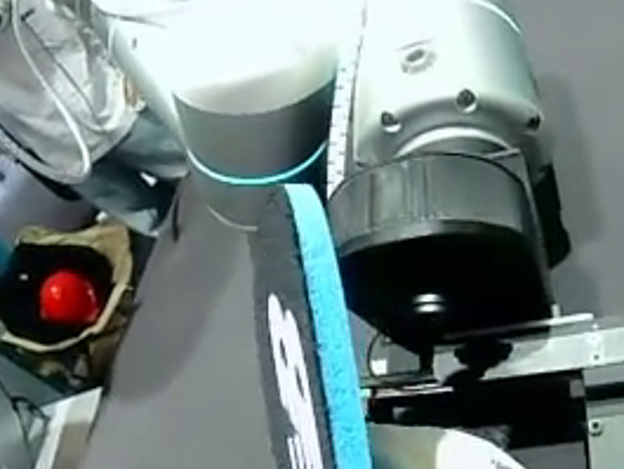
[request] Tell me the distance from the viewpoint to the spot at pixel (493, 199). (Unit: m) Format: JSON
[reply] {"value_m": 0.133}
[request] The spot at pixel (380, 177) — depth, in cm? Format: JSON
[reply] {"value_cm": 14.4}
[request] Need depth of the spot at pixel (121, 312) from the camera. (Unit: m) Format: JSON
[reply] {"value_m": 1.775}
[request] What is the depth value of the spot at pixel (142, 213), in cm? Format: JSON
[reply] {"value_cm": 148.9}
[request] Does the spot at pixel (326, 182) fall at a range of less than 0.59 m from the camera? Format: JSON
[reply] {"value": true}
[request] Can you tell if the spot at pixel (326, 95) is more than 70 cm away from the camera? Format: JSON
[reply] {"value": false}
